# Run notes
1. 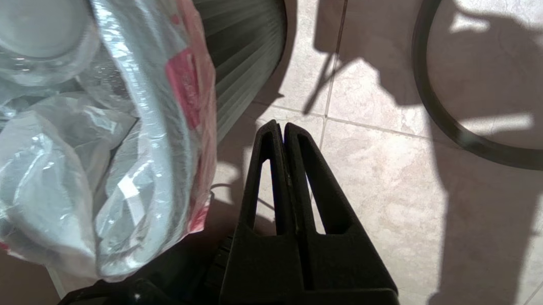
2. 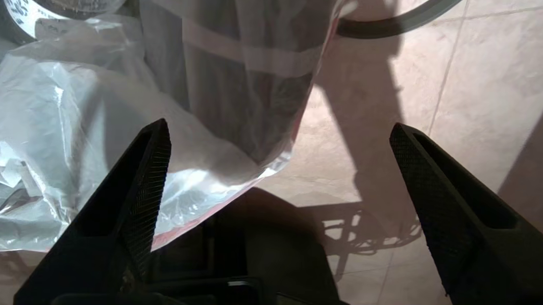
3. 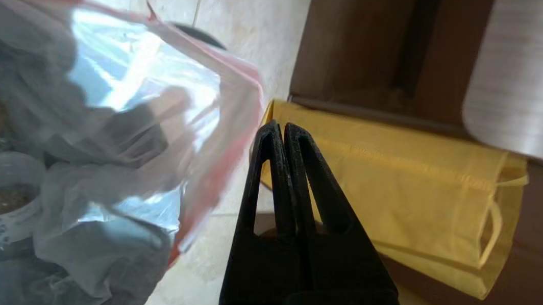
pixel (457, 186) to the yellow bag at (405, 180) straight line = 0.056 meters
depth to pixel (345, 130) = 0.491 meters
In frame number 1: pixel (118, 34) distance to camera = 0.121 meters
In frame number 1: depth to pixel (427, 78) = 0.355 meters
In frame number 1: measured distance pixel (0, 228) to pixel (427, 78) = 0.415 meters
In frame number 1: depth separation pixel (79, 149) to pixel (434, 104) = 0.109 meters
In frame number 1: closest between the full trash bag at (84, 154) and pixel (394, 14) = the full trash bag at (84, 154)
